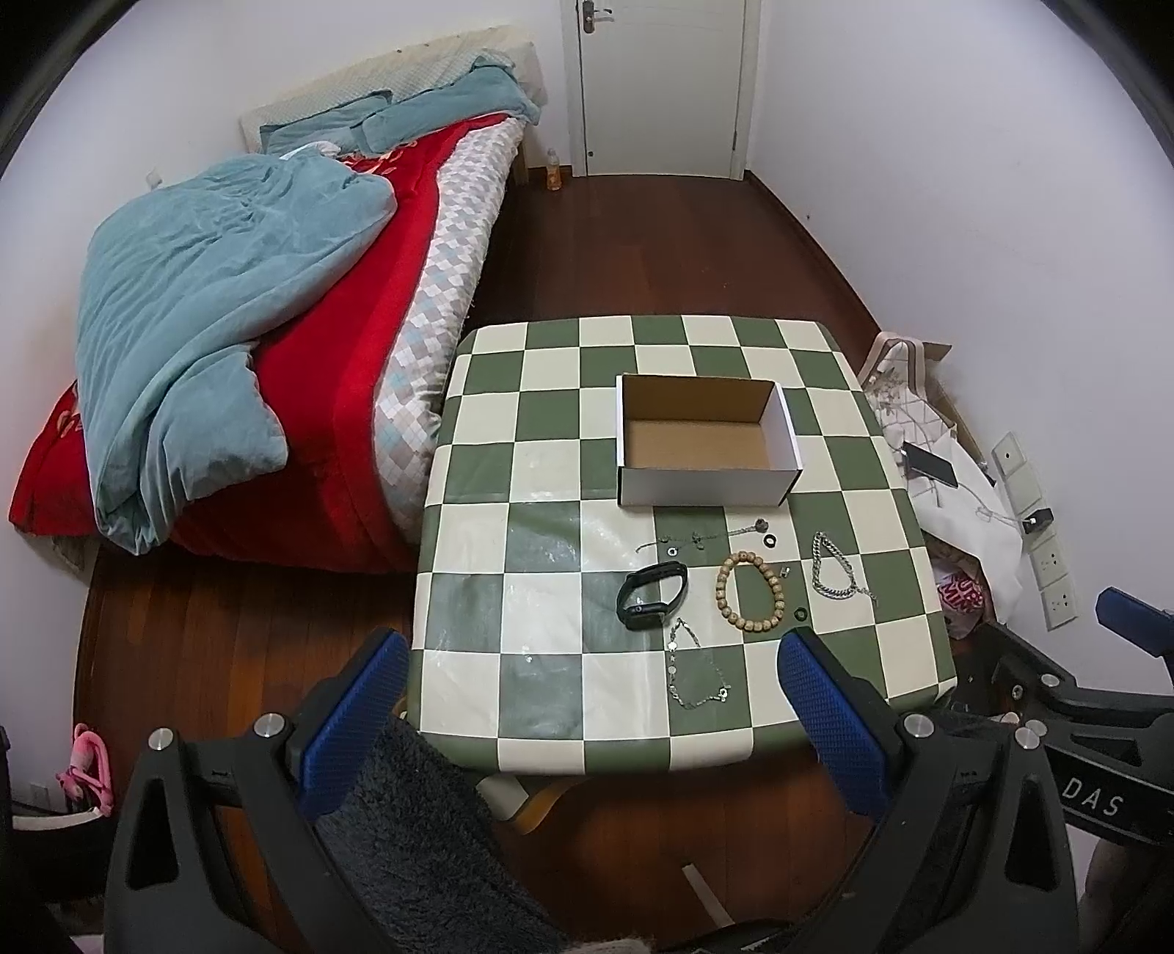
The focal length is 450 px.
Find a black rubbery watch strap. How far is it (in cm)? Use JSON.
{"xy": [646, 614], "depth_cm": 38.8}
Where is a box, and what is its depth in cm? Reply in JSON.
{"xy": [695, 442], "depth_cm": 51.0}
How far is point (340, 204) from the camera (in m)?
0.653
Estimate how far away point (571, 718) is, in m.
0.368
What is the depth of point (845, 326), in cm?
131.6
